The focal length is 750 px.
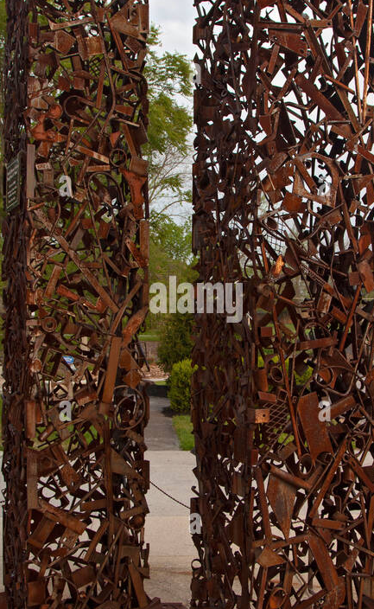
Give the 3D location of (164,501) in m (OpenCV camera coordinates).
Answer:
(-0.29, 2.53, 9.57)

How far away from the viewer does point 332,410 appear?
360 centimetres

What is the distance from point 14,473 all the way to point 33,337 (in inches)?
35.4

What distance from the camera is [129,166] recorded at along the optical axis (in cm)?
488

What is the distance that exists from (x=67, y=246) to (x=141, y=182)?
0.67 m

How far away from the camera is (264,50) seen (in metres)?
3.59

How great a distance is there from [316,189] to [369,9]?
98cm

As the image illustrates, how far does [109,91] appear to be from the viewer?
16.0ft

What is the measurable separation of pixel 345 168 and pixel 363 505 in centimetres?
168

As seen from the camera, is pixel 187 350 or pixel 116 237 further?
pixel 187 350

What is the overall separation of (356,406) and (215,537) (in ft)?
3.22

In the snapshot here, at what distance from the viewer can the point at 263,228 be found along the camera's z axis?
11.6 feet

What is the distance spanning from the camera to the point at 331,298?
3.65 meters

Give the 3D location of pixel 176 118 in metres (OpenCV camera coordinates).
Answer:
(-0.30, -5.51, 22.67)

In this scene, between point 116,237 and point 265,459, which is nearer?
point 265,459

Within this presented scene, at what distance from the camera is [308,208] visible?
3.63 meters

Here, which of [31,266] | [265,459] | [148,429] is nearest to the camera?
[265,459]

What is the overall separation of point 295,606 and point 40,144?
3.02 meters

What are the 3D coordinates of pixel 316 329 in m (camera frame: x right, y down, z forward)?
(0.63, 0.12, 3.65)

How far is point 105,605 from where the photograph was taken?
464 centimetres

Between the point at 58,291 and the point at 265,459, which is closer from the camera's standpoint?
the point at 265,459

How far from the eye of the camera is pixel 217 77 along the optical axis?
3.98 metres

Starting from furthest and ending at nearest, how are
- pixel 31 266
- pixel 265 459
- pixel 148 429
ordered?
pixel 148 429
pixel 31 266
pixel 265 459
